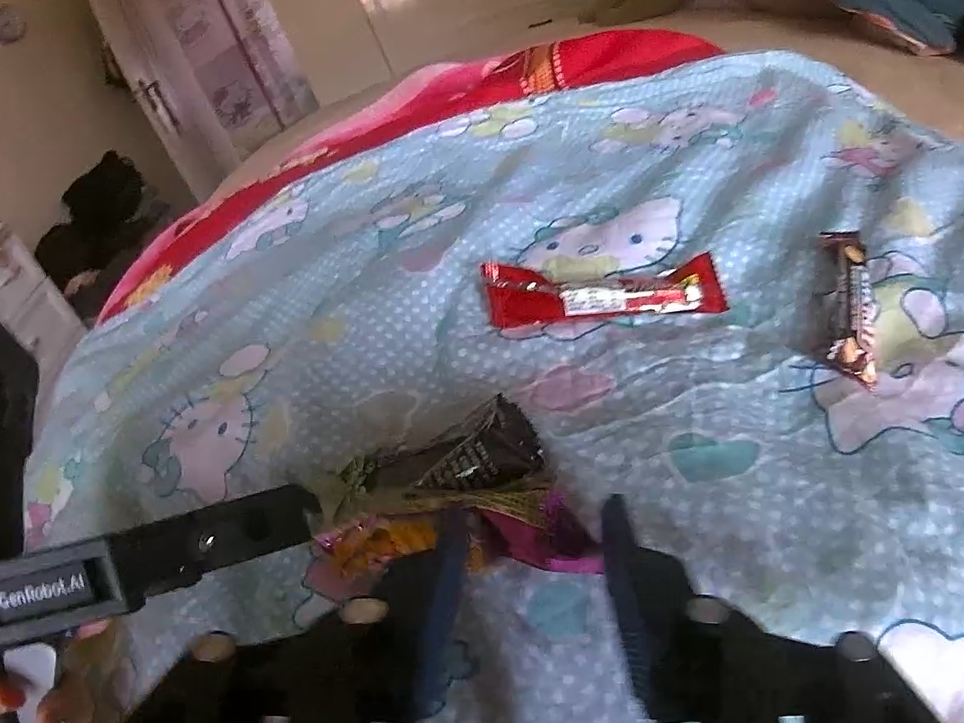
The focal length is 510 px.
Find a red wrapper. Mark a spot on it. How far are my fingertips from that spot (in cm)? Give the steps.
Where the fingertips would meet: pixel (529, 537), depth ~ 12.9 cm
Red wrapper: pixel (600, 295), depth ~ 21.8 cm
Forward = object depth - fingertip depth = 21.8 - 12.9 = 8.9 cm
Right of the fingertips ~ 3.2 cm
Down from the fingertips ~ -8.2 cm
Distance = sqrt(forward**2 + right**2 + down**2) = sqrt(8.9**2 + 3.2**2 + (-8.2)**2) = 12.5 cm
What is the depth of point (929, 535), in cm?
10.8
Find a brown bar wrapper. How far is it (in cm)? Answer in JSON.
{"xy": [849, 311], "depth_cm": 17.3}
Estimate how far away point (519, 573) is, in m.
0.139
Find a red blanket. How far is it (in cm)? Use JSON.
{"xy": [567, 61], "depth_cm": 49.3}
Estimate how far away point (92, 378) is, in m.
0.352
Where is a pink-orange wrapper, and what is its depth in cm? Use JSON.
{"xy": [510, 532], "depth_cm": 12.2}
